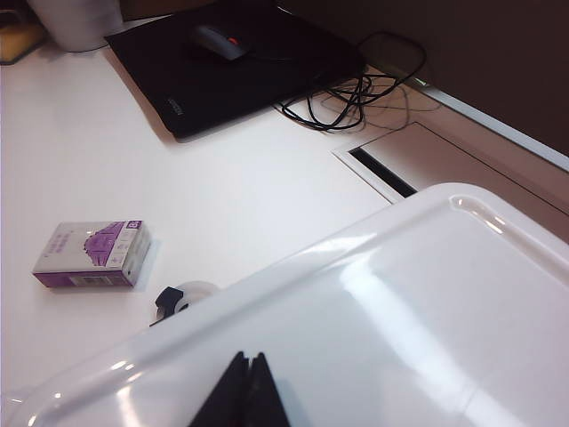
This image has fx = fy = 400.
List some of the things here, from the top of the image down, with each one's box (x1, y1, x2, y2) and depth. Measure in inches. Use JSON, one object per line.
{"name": "white cup", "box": [28, 0, 124, 52], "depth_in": 26.4}
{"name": "black mouse pad", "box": [107, 2, 365, 138], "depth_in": 20.5}
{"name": "yellow sponge", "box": [0, 24, 46, 65], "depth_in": 27.8}
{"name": "black computer mouse", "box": [189, 25, 251, 60], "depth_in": 22.5}
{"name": "black cable", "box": [276, 31, 427, 132], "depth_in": 20.3}
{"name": "white purple box", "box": [33, 221, 150, 287], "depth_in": 12.9}
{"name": "white tape roll", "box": [174, 281, 220, 313], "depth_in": 12.3}

